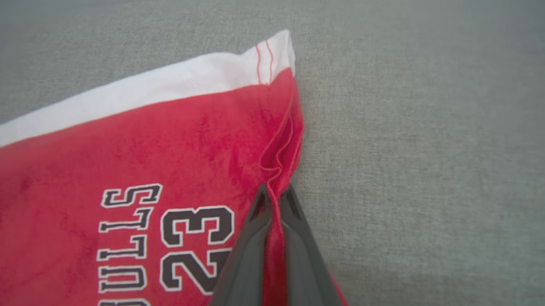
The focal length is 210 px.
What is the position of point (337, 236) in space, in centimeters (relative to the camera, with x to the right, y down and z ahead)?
(2.7, 3.4, 8.5)

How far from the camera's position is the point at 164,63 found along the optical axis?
0.395 feet

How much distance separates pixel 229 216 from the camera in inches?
3.41

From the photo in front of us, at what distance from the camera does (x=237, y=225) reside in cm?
8.5

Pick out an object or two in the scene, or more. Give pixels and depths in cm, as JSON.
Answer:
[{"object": "garment", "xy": [127, 140], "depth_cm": 9.8}]

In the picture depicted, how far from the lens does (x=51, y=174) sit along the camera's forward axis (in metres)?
0.095

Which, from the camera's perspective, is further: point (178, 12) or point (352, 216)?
point (178, 12)

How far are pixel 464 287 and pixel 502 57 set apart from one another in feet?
0.376

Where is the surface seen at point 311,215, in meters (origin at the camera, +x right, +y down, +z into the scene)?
(0.017, 0.026, 0.088)

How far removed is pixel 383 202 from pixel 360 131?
0.032m

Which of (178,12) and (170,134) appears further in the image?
(178,12)

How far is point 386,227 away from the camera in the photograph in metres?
0.085

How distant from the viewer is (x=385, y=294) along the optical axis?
0.259 feet

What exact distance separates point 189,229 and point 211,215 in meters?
0.010

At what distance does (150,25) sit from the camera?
0.135 meters

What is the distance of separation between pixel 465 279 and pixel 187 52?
17.0 cm

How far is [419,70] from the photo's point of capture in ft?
0.342
